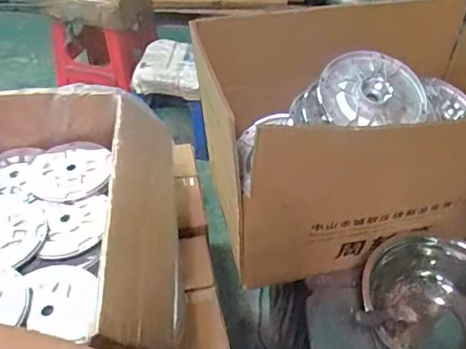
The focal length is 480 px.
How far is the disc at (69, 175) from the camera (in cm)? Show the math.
Edge pixels: (28, 171), (112, 171)
Actual size ≈ 14.6 cm
Size in the image = 112 - 28 = 84 px
Distance from the camera = focal length * actual size / size in the image = 480 * 14.6 / 84 = 83.4 cm
